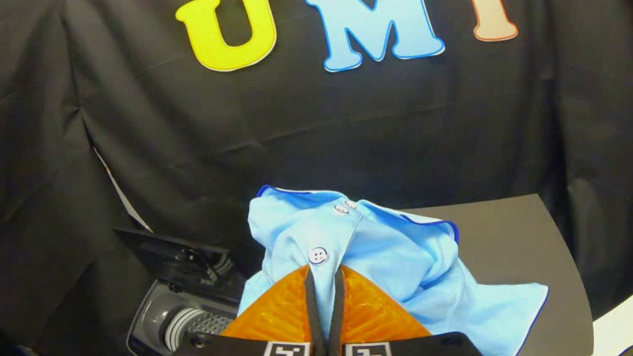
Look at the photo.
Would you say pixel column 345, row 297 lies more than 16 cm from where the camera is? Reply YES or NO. NO
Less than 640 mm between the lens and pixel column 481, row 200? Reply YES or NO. NO
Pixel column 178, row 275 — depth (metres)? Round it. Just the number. 0.54
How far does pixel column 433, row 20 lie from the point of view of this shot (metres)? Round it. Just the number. 0.65
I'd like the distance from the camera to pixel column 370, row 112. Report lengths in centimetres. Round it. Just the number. 83
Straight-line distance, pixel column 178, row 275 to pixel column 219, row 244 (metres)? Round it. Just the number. 0.57
